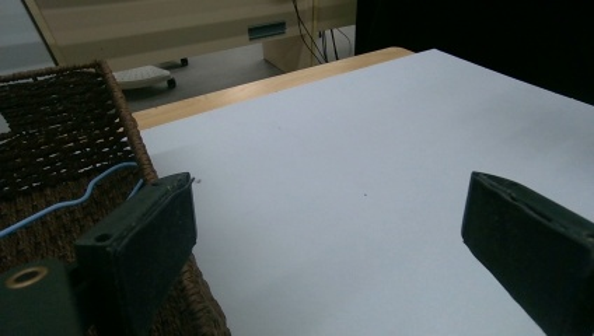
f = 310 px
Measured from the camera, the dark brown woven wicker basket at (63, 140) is thirty centimetres away.
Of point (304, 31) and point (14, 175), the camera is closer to point (14, 175).
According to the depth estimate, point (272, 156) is thirty-seven centimetres from the camera.
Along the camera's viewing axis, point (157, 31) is one hundred twenty-three centimetres out.
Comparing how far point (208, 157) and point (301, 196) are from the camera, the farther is point (208, 157).
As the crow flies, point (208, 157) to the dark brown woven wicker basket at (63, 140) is fourteen centimetres.
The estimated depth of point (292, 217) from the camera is thirty centimetres.
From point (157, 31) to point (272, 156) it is one hundred fifteen centimetres.
